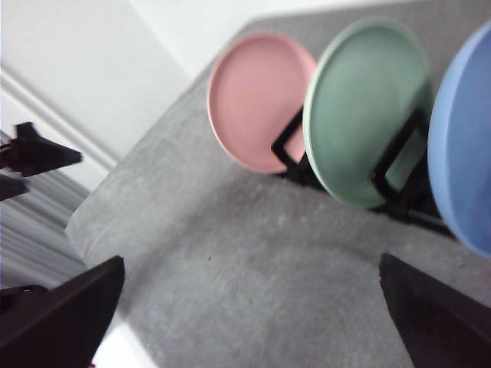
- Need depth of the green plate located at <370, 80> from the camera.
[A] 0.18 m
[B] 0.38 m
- B
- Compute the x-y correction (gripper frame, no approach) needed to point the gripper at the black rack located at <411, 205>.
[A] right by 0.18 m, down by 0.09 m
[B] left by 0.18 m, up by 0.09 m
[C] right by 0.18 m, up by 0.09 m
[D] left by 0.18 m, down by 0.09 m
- A
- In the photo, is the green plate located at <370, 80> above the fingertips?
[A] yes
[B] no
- A
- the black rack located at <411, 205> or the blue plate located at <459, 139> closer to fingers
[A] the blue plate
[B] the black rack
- A
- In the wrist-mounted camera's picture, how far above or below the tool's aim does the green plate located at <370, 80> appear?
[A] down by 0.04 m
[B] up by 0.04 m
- B
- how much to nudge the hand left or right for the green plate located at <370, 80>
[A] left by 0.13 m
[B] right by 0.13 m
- B
